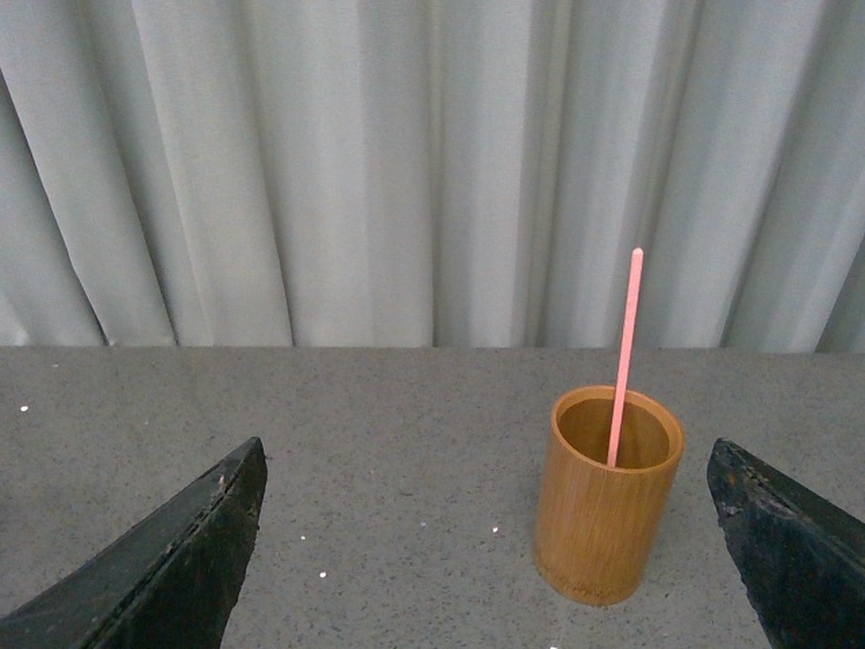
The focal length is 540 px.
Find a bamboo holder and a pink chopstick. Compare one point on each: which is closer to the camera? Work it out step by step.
Bamboo holder: pixel (599, 510), depth ≈ 32.4 cm
Pink chopstick: pixel (631, 300), depth ≈ 36.0 cm
Depths: 32.4 < 36.0
Closer to the camera: bamboo holder
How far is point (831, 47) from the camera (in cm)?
52.2
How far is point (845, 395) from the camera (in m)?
0.57
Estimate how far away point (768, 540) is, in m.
0.08
